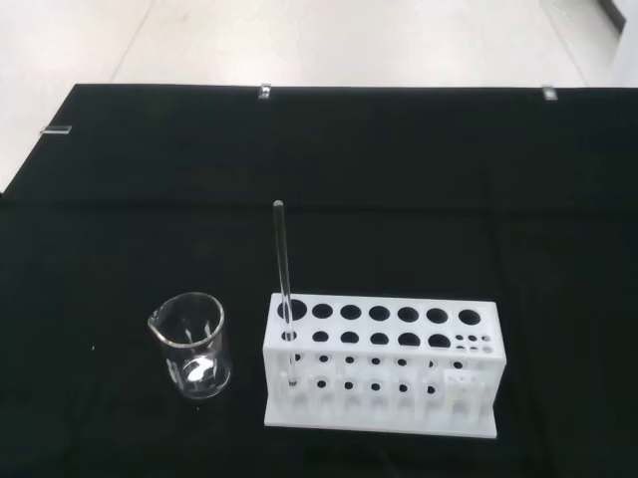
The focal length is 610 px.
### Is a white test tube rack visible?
yes

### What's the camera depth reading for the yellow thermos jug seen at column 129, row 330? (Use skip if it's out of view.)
skip

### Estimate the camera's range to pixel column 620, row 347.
68.1 cm

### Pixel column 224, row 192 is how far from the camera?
88.5 cm

